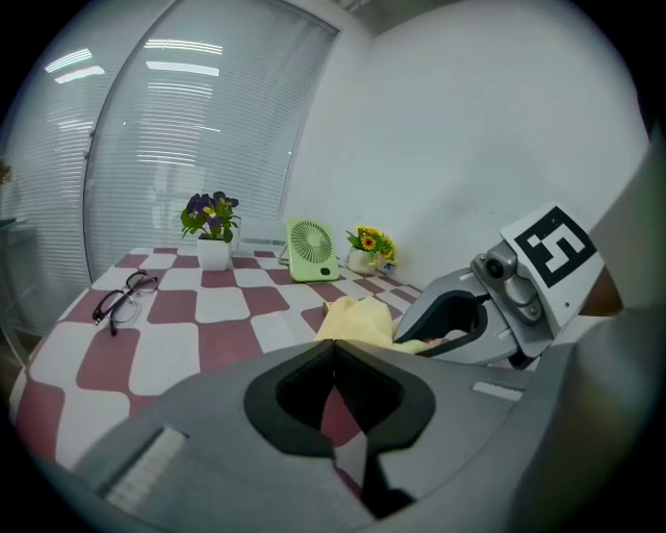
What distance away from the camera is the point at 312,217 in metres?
0.931

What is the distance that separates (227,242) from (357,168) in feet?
2.451

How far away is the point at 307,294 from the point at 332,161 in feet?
2.936

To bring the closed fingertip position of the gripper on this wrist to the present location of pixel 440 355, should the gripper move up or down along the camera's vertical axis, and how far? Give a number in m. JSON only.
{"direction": "down", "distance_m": 0.019}

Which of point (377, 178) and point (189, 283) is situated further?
point (377, 178)

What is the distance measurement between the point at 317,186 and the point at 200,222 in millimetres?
773

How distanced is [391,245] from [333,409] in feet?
1.700

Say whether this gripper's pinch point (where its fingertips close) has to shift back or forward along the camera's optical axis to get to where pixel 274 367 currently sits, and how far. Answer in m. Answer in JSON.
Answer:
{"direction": "back", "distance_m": 0.043}

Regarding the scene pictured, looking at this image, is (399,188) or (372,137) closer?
(399,188)

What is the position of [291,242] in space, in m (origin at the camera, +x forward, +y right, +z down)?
(0.344, -0.093, -0.052)

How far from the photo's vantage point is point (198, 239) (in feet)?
0.772

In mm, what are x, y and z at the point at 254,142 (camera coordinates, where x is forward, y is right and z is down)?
(614, -392, -614)

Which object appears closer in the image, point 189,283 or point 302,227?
point 189,283

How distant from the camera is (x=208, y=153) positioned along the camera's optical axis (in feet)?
1.705

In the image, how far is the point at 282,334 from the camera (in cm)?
17.9

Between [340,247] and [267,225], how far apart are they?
1.312 ft

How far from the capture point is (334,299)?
304 mm

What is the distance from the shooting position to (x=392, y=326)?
0.145 metres

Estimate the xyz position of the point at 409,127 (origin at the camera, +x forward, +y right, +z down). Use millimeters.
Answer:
(507, 330, -596)

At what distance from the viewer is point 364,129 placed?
2.292ft

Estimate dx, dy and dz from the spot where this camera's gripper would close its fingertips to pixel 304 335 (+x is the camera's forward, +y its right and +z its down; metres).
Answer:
(0.077, -0.044, 0.036)

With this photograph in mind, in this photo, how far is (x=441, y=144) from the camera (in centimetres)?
41.9

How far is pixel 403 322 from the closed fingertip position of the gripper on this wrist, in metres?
0.069

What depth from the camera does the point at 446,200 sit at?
434 millimetres

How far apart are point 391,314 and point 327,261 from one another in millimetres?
193

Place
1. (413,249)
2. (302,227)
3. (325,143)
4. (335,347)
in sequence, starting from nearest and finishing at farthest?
(335,347) → (302,227) → (413,249) → (325,143)

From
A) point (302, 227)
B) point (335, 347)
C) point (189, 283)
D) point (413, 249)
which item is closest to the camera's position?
point (335, 347)
